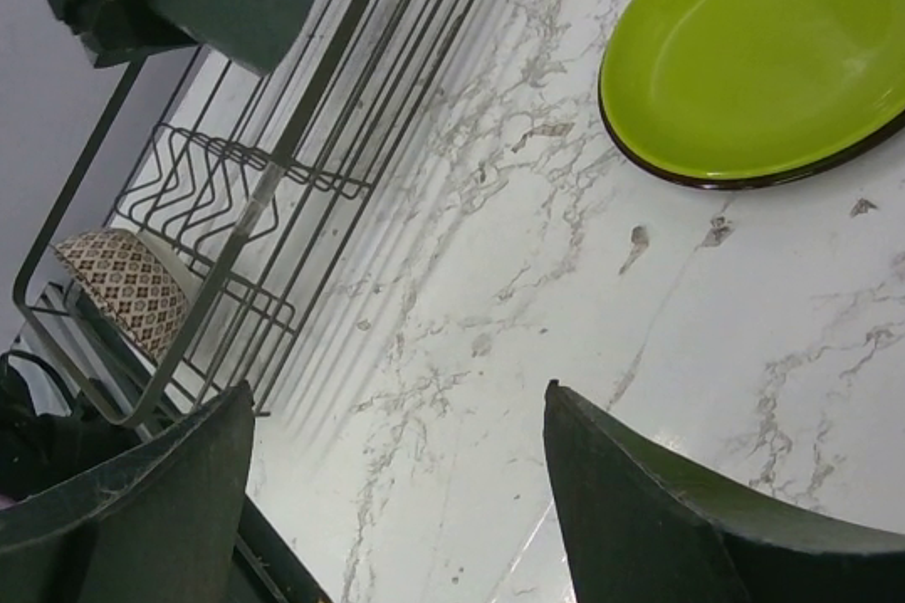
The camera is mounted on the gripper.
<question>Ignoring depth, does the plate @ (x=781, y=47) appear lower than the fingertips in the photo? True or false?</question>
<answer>False</answer>
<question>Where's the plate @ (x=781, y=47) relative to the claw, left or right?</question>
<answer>Right</answer>
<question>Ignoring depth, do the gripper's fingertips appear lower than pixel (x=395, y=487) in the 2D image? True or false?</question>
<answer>False</answer>
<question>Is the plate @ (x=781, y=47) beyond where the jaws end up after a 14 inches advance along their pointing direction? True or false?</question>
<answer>False</answer>
